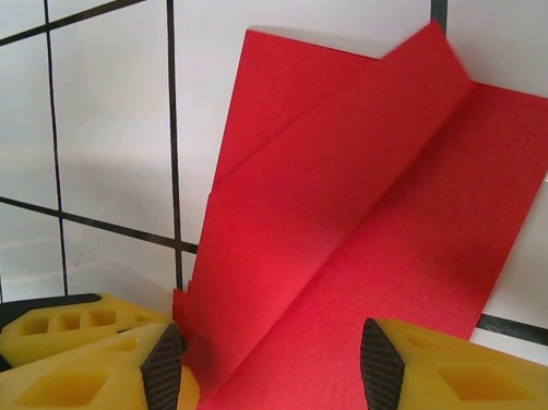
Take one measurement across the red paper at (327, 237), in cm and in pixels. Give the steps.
Physical span ≈ 9.3 cm
Opposite edges: (209, 205), (493, 282)
Span in pixels = sqrt((493 - 209)^2 + (282 - 205)^2) = 294 px
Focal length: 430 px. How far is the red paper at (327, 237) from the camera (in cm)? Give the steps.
Distance from the camera = focal length * physical span / span in pixels = 430 * 9.3 / 294 = 13.6 cm
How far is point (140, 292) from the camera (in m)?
0.197
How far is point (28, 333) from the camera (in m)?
0.156
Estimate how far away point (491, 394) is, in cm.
7.0
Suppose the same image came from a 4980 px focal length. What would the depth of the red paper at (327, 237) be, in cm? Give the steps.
Distance from the camera = focal length * physical span / span in pixels = 4980 * 9.3 / 294 = 157.5 cm
